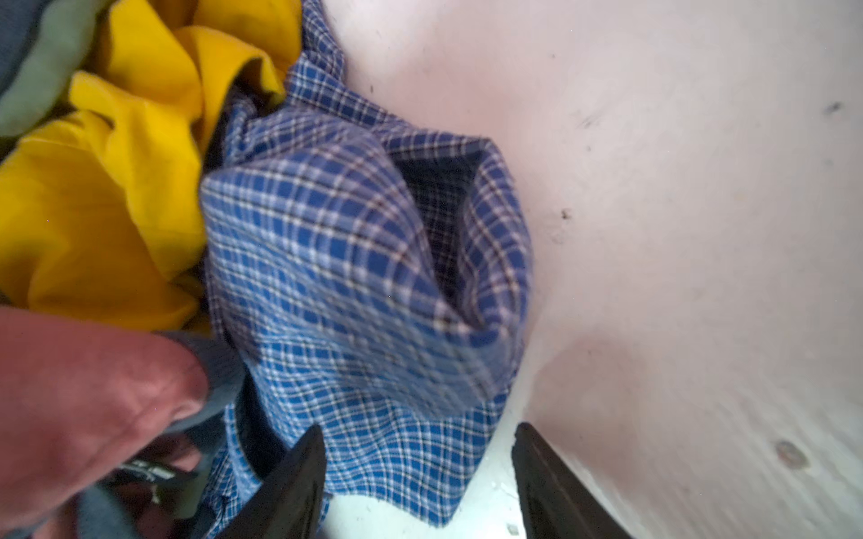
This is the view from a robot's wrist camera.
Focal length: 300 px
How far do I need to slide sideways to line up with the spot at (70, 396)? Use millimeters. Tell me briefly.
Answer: Approximately 78 mm left.
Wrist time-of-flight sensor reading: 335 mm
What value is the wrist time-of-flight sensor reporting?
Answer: 335 mm
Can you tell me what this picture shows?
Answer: A gripper's two dark fingers reach toward a crumpled blue and white checked cloth on a pale, marked surface, with yellow, pink and dark fabrics piled on the left.
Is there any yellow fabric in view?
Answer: Yes, there is.
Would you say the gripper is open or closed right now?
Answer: The gripper is open, with a gap between its two dark fingers.
